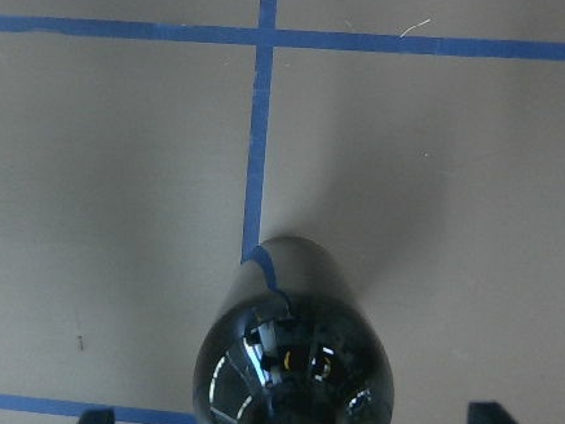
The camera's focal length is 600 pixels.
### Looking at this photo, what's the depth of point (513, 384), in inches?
15 in

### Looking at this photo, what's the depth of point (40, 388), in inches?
15 in

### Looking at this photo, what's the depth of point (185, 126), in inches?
14 in

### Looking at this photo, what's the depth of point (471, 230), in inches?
14 in

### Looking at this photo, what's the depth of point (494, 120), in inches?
14 in

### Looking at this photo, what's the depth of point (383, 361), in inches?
9 in

